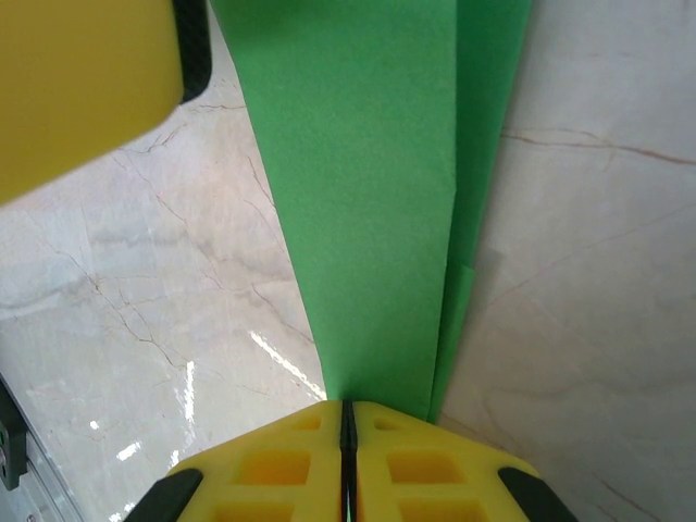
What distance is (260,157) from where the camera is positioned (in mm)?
98

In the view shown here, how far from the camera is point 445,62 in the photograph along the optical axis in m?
0.064

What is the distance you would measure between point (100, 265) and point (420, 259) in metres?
0.136

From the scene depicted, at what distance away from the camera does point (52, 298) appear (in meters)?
0.200

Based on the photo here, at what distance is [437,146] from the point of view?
68 mm

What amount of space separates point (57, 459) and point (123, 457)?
0.323 ft

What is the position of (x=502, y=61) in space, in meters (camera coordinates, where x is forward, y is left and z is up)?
(0.061, -0.023, 0.029)

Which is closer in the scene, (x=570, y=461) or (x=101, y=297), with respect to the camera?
(x=570, y=461)

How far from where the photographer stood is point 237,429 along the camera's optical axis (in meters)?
0.125

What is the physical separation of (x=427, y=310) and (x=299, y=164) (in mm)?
38

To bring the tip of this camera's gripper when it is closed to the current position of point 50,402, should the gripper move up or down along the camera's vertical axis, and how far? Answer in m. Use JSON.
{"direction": "down", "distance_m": 0.043}

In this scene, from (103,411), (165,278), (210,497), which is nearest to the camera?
(210,497)

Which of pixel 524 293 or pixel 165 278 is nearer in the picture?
pixel 524 293

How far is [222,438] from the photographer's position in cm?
13.2

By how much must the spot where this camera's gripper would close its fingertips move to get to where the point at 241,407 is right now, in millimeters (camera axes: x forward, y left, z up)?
(29, 30, -6)

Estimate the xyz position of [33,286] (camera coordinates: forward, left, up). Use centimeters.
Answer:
(21.3, 15.6, -1.2)

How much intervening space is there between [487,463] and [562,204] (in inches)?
1.58

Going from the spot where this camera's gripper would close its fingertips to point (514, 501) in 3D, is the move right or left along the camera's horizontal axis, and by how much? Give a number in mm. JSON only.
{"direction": "right", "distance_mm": 21}

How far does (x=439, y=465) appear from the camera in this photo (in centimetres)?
7.0

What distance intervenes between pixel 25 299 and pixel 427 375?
0.235m

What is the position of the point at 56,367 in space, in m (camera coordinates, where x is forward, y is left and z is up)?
(0.216, 0.146, -0.053)

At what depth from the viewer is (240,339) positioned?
0.116 meters

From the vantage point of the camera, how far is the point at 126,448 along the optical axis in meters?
0.180

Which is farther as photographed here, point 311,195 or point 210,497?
point 311,195

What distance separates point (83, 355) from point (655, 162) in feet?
0.699

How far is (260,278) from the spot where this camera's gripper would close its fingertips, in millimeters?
40

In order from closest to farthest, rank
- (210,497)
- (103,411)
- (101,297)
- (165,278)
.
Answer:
(210,497), (165,278), (101,297), (103,411)
